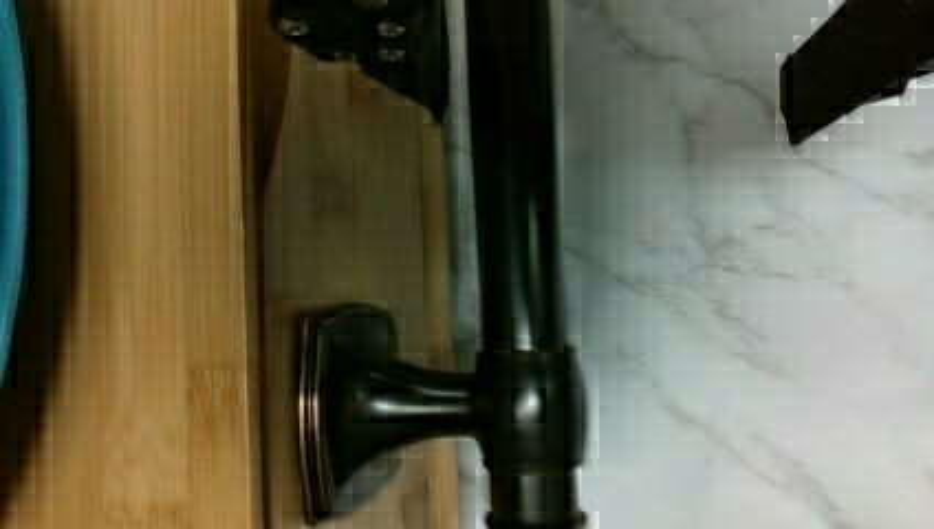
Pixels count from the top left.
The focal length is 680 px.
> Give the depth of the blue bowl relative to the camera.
about 12.5 cm
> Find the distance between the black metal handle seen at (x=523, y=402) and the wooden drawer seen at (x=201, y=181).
about 8.4 cm
